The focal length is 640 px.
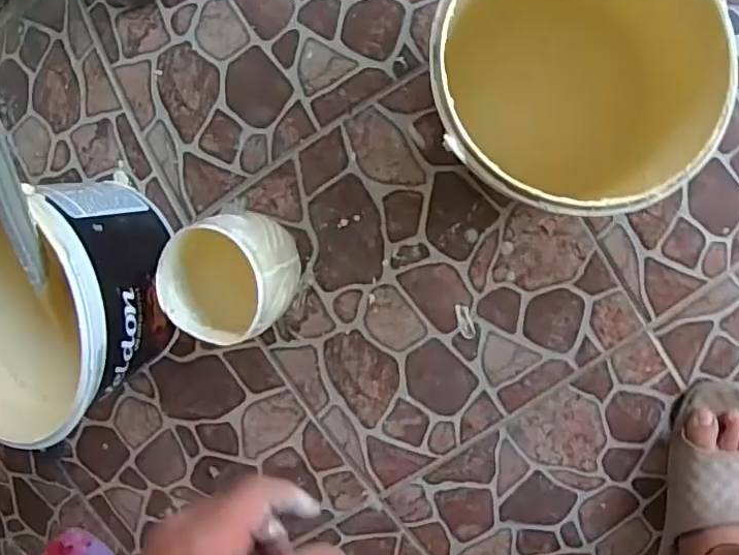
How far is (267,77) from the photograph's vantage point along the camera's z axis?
52.6cm

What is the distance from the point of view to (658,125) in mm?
443

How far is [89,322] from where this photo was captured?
388mm

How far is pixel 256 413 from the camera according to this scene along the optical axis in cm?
57.1

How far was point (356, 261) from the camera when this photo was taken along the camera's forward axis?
538mm

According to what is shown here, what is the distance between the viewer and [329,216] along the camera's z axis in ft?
1.758

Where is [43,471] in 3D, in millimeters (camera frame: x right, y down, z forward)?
(-377, 210, 617)

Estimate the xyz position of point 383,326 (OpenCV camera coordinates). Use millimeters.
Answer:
(12, 41, 545)

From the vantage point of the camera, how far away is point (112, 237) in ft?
1.485

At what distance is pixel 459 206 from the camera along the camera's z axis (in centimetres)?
52.0

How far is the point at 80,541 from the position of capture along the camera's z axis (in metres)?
0.602

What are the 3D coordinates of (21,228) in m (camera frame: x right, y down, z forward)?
(-0.226, -0.025, 0.361)
